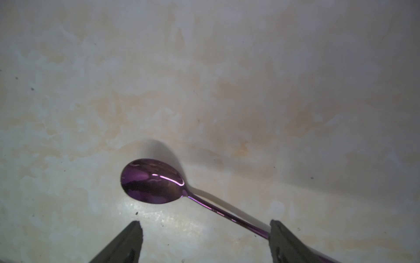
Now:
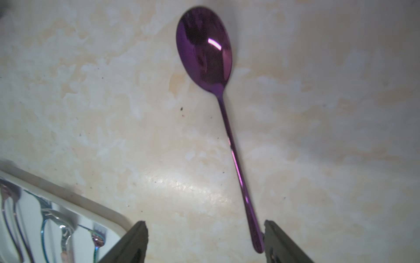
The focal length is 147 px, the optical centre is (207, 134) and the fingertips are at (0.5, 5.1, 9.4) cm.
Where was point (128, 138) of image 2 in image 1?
[83, 229]
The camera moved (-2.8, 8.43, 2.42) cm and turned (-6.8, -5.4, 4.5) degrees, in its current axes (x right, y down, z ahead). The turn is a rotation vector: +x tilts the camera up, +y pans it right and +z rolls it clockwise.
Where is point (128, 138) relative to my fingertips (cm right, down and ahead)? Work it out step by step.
Match in image 1: (83, 229)
Lens distortion: small, but non-square pixels can throw off triangulation
Estimated depth ≈ 16.6 cm
Right of the camera = (x − centre x) × depth / focal length = (128 − 207) × 16.6 / 147 = -8.9 cm
Down from the camera = (y − centre y) × depth / focal length = (138 − 134) × 16.6 / 147 = 0.5 cm
Offset = (right, down, depth) − fingertips = (-8.9, 0.5, 16.6) − (0.5, 5.1, 9.4) = (-9.4, -4.6, 7.2) cm
Would the fingertips close on that exact spot? no
